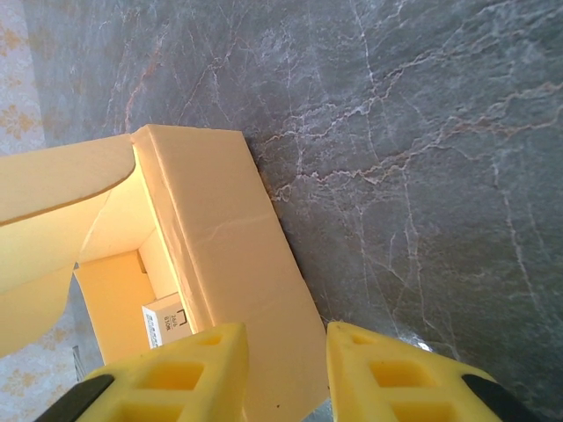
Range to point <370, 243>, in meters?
Roughly 0.100 meters from the viewpoint.
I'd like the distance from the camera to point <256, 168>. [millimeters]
Point <256, 168> sits about 135 millimeters away.
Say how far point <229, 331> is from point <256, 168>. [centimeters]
Close to 6.9 centimeters.
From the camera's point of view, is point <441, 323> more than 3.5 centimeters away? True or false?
True.
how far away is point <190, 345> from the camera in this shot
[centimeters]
Roughly 7.6 centimeters from the viewpoint.
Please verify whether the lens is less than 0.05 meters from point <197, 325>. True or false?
False.
